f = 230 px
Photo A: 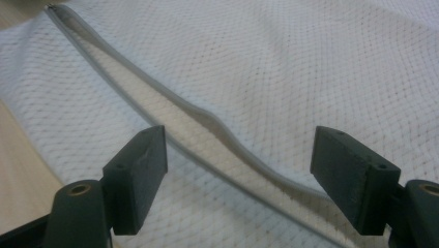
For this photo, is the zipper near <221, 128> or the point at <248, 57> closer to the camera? The zipper near <221, 128>
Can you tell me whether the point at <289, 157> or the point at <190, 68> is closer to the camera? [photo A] The point at <289, 157>
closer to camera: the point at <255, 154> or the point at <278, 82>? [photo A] The point at <255, 154>
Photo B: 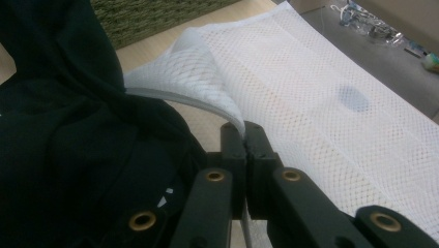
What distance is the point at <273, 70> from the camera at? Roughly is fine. Approximately 0.32 m
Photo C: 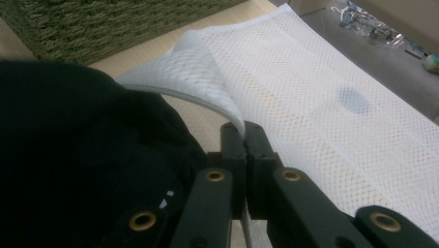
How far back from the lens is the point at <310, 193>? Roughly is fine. Approximately 0.06 m
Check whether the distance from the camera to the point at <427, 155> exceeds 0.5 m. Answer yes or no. No
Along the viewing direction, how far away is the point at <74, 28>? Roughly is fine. Approximately 0.23 m
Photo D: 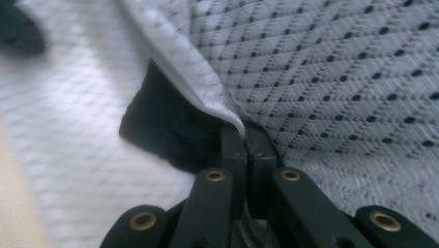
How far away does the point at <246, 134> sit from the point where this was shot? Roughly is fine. Approximately 0.10 m
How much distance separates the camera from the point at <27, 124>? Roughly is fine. Approximately 0.10 m
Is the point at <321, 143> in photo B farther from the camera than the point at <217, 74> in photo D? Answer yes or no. Yes
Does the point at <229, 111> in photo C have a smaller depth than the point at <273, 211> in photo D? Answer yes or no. No
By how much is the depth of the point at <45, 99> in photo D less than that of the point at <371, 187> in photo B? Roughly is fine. 0.14 m
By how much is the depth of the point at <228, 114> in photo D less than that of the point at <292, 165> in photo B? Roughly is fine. 0.14 m
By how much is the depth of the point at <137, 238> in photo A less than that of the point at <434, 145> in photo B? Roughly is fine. 0.18 m
